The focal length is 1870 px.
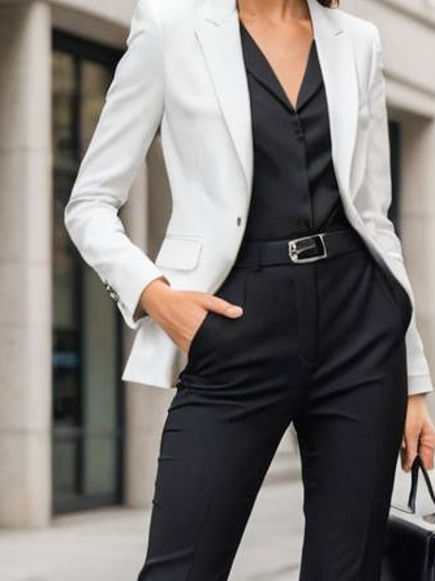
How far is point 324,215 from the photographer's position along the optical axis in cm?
337

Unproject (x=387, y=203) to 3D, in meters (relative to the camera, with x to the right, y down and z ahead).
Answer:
(0.31, -0.16, 3.48)

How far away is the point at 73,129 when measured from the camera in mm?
17677

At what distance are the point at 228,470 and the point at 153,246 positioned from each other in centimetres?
1548

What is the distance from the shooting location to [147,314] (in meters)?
3.36

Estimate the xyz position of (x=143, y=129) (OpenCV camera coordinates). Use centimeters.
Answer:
(-13, -29, 344)

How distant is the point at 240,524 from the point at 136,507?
15.0 meters

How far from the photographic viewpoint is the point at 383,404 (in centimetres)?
340

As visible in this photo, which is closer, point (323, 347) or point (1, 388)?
point (323, 347)

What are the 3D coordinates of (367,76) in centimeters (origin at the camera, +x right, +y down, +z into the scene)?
(28, -40, 353)

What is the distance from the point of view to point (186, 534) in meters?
3.31

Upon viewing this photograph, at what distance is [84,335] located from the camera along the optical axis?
17.8 m

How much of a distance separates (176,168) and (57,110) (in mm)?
14234

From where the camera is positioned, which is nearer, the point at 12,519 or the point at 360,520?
the point at 360,520

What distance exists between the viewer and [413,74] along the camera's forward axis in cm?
2762

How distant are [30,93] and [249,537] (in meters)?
4.27

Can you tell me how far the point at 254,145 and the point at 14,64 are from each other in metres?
13.0

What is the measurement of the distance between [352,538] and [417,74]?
2481 cm

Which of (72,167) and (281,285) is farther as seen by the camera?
(72,167)

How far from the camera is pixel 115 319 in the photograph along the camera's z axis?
1836 cm

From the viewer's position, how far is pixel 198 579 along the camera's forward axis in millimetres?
3308
